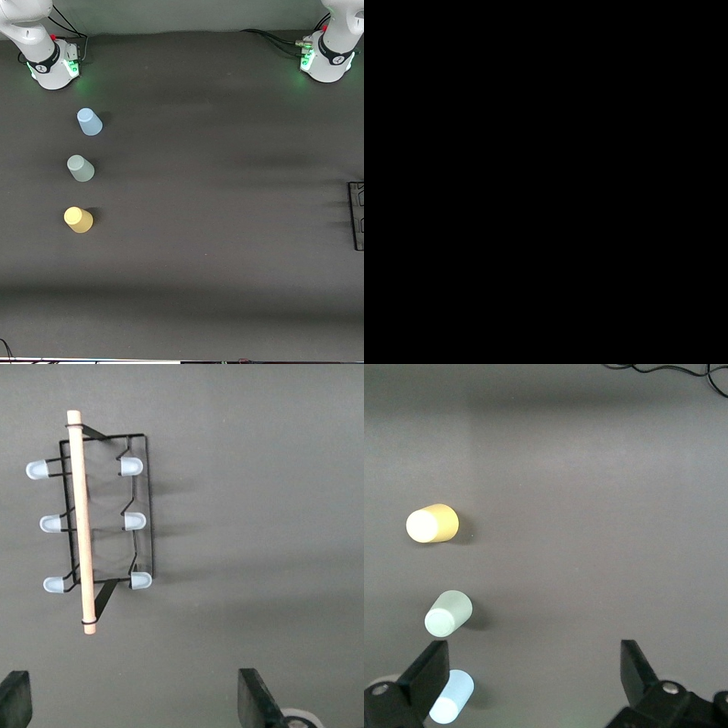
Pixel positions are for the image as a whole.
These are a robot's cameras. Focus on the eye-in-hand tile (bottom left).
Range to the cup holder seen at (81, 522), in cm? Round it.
37 cm
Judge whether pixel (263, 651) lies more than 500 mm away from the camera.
yes
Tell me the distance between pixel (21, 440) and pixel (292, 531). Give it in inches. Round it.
18 in
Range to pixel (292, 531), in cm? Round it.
58 cm
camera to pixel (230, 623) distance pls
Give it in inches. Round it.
24 in
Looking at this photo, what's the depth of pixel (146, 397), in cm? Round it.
54 cm
